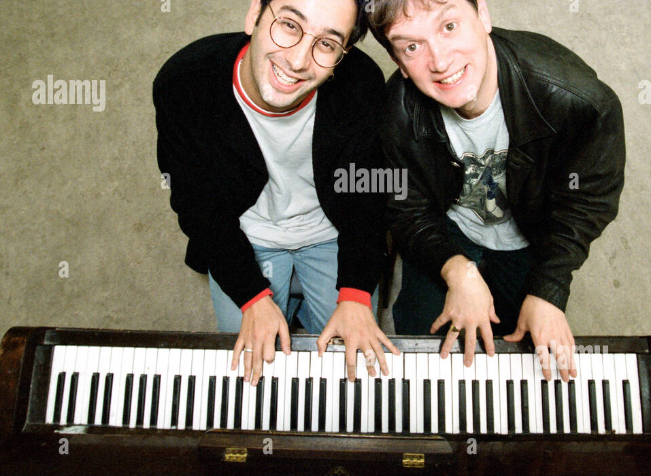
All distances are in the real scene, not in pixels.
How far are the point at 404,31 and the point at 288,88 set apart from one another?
34 cm

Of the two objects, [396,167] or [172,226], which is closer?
[396,167]

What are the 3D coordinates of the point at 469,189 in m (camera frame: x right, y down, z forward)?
(0.46, -0.16, 1.59)

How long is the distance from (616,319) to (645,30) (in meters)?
1.34

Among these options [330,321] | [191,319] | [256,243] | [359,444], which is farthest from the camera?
[191,319]

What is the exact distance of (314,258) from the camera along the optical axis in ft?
6.19

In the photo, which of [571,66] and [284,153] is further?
[284,153]

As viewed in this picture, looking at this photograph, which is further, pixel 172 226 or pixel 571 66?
pixel 172 226

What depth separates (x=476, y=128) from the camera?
4.60 feet

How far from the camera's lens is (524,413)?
4.12 feet

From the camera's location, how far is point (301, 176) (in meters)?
1.66

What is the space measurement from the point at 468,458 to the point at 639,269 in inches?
56.1

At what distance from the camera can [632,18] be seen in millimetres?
2194

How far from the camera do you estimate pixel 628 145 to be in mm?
2154

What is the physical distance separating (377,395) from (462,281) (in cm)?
40

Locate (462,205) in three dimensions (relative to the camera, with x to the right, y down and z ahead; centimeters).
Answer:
(47, -11, 169)

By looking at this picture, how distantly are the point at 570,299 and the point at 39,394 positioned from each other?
6.44 feet

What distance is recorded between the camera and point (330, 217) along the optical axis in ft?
5.52

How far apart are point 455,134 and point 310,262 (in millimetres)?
731

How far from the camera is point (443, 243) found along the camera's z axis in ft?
5.02

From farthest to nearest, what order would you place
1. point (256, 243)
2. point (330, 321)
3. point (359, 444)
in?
point (256, 243) → point (330, 321) → point (359, 444)

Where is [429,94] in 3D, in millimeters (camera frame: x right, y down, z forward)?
(272, -374, 1283)

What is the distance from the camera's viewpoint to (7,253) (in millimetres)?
2367
